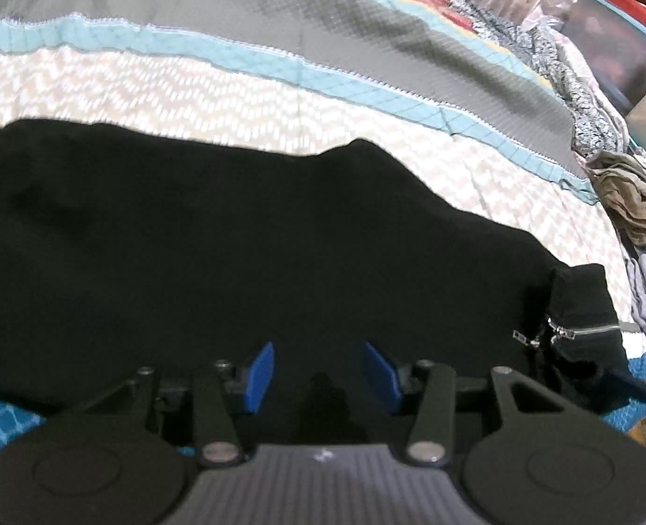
For this image, determine the depth of the cream chevron bedspread at pixel (x=174, y=90).
a: 44.4 cm
b: 30.1 cm
b

the depth at pixel (x=453, y=14)?
a: 132.4 cm
b: 69.4 cm
c: 252.6 cm
b

quick check: pixel (x=157, y=290) or pixel (x=305, y=230) closer to cam?
a: pixel (x=157, y=290)
b: pixel (x=305, y=230)
a

